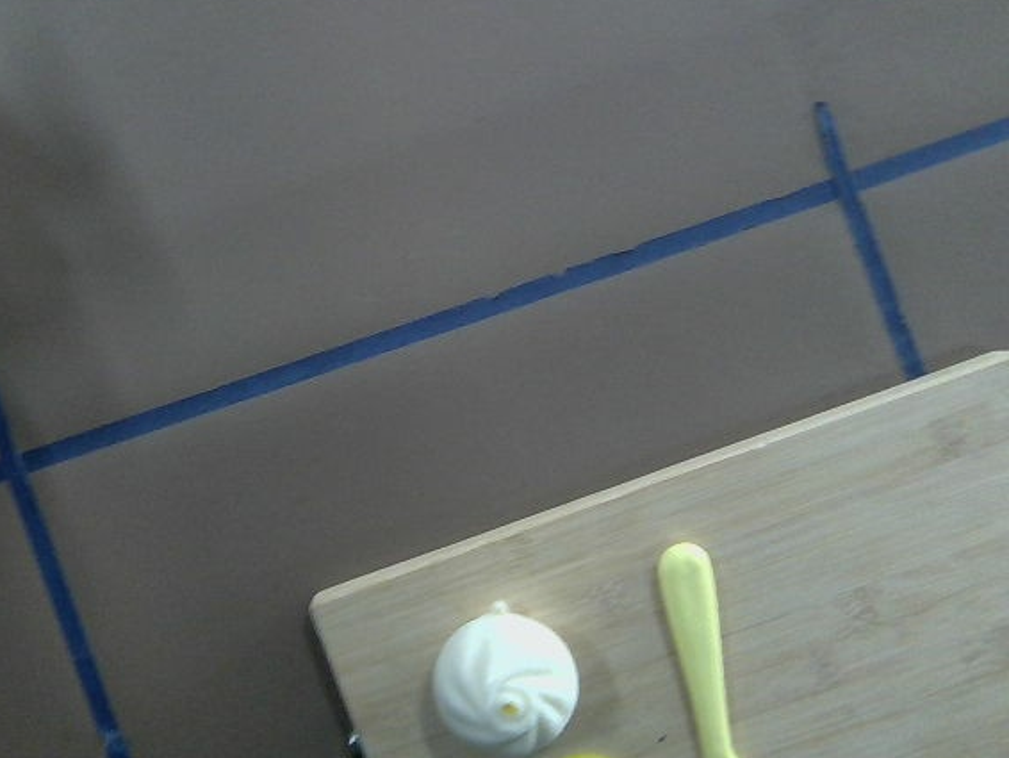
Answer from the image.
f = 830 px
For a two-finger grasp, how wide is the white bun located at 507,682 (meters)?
0.060
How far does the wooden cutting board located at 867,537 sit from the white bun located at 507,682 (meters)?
0.167
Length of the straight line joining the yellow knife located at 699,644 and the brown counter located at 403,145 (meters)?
0.256
